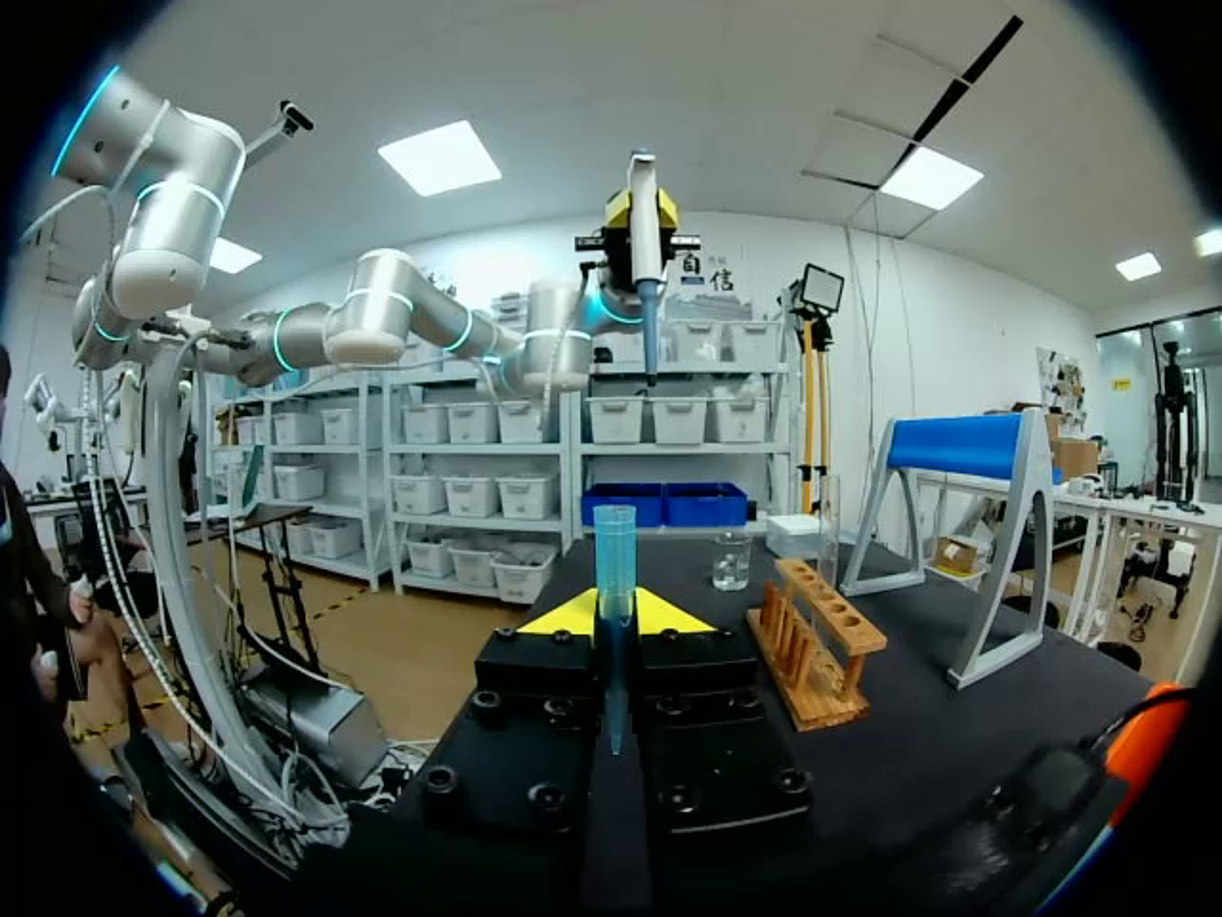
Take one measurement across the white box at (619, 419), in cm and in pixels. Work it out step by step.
Actual size: about 26.0 cm
Edges: (590, 419), (642, 419)
Size in pixels = 642 - 590 = 52 px
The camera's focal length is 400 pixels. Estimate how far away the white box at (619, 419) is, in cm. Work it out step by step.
Depth = focal length * actual size / size in pixels = 400 * 26.0 / 52 = 200.0 cm
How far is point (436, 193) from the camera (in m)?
2.15
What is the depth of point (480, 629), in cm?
186.3
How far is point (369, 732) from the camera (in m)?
0.72
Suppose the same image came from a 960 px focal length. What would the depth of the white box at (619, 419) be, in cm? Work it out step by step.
Depth = focal length * actual size / size in pixels = 960 * 26.0 / 52 = 480.0 cm
